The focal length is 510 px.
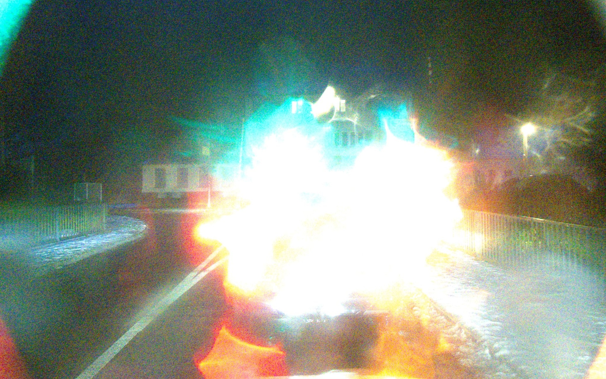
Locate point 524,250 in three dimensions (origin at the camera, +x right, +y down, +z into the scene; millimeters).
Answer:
(3554, 928, 8197)

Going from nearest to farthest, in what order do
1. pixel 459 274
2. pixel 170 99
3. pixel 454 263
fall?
pixel 459 274
pixel 454 263
pixel 170 99

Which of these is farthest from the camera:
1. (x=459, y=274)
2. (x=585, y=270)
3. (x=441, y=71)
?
(x=441, y=71)

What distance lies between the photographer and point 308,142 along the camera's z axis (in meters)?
49.4

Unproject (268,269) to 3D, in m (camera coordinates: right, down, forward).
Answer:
(-0.33, 0.73, 4.85)

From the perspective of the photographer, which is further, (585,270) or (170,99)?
(170,99)

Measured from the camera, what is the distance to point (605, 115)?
12.7 meters

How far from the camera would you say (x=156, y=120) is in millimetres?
67246

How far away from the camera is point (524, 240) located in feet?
26.8

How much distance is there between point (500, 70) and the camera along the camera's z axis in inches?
492

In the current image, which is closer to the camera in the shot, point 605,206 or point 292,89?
point 605,206

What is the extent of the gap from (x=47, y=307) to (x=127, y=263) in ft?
13.3

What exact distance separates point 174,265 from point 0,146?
26721 millimetres

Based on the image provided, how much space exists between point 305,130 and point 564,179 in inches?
1535

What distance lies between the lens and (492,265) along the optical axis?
9.21 meters

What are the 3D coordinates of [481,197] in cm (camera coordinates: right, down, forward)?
(546, 25, 1562)

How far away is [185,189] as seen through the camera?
50202mm

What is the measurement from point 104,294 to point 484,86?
36.4 feet

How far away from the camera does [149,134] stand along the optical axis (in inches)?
2663

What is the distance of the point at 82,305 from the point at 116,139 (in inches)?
2476

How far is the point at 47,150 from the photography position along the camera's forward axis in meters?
62.4

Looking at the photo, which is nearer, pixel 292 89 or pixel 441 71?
pixel 441 71

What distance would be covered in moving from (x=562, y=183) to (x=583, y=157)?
154cm
